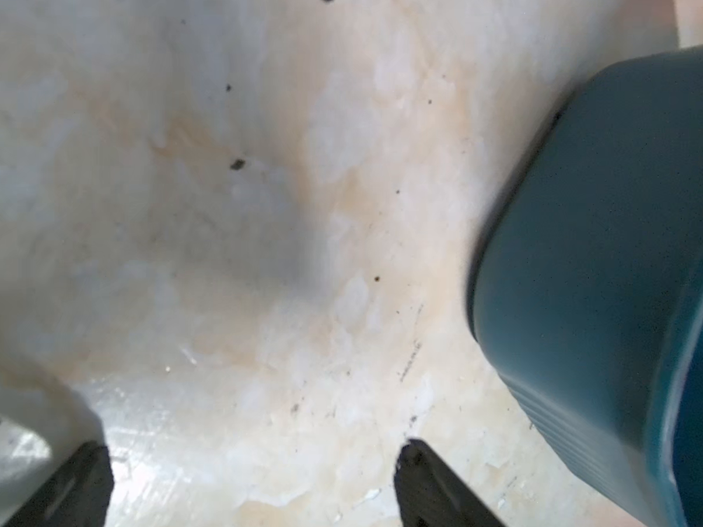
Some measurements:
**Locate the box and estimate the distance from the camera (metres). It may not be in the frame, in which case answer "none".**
(658,249), 0.138 meters

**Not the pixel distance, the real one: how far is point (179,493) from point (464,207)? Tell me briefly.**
0.135 meters

